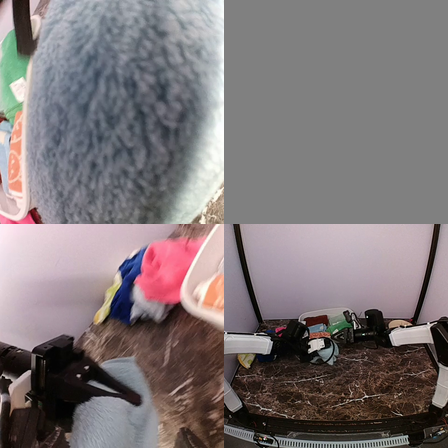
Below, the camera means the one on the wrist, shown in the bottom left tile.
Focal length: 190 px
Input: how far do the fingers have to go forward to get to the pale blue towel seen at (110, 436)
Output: 0.021 m or so.
